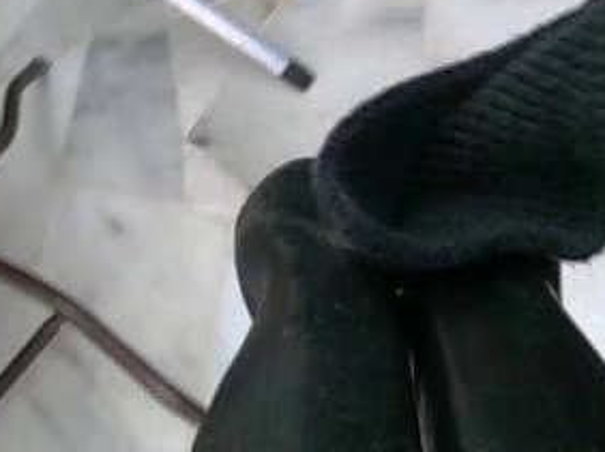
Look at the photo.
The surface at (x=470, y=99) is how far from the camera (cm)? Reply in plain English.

The camera is separated from the surface at (x=470, y=99) by 7.5 cm.

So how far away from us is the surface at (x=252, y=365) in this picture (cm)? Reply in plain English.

The distance between the lens and the surface at (x=252, y=365) is 6.6 cm.

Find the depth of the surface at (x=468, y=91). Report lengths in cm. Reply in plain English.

The surface at (x=468, y=91) lies at roughly 7.5 cm from the camera.

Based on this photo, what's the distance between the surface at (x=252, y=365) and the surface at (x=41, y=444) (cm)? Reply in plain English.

The actual distance between the surface at (x=252, y=365) and the surface at (x=41, y=444) is close to 108.1 cm.

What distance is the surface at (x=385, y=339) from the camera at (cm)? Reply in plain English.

Relative to the camera, the surface at (x=385, y=339) sits at a depth of 6.7 cm.

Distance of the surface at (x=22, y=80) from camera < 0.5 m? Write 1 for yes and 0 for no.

0

